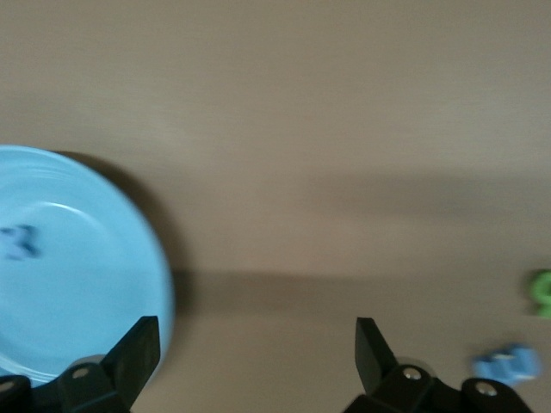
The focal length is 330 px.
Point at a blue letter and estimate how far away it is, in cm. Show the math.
Pixel: (507, 362)
Endpoints: (499, 348), (513, 385)
Span in the image = √((513 − 499)² + (385 − 348)²) = 40 px
Physical span ≈ 2.7 cm
Depth = focal length × physical span ÷ span in the image = 330 × 2.7 ÷ 40 = 22.3 cm
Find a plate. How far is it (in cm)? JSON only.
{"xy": [78, 267], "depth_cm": 24.2}
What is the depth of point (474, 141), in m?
0.219
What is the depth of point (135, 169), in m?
0.233
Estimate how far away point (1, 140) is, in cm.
23.6
